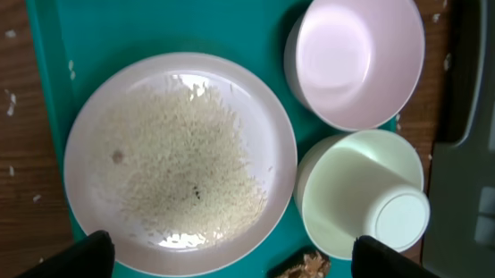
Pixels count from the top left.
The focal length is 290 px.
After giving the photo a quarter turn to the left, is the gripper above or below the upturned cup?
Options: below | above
below
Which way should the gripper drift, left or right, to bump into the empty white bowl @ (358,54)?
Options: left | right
right
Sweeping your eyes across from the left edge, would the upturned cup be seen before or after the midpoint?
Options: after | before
after
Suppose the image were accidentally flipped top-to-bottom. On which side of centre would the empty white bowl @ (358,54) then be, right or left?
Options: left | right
right
